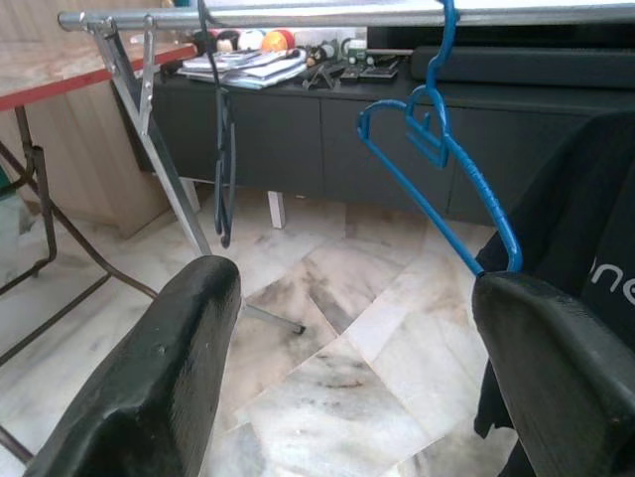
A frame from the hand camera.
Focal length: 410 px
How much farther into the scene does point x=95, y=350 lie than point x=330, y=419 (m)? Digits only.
0.178
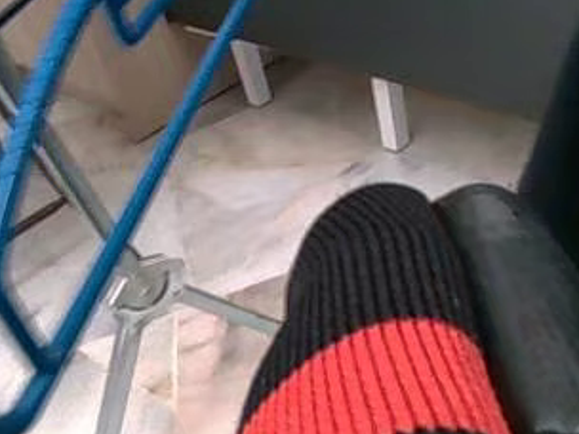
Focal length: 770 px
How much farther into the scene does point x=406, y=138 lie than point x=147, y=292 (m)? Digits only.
0.569
